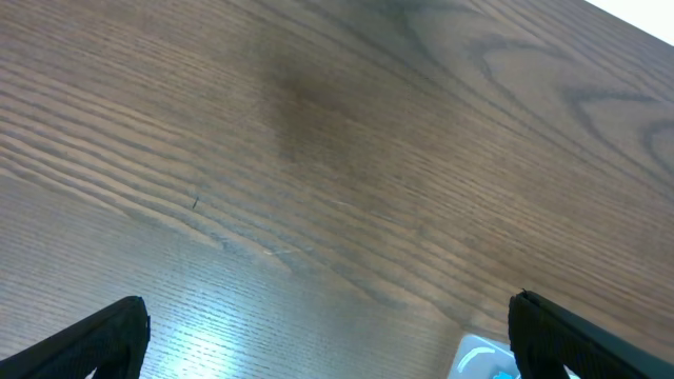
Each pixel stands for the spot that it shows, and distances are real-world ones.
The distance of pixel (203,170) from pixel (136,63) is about 101 millimetres.
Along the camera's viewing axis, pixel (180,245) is 274 millimetres out.
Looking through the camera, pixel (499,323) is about 319 millimetres away.
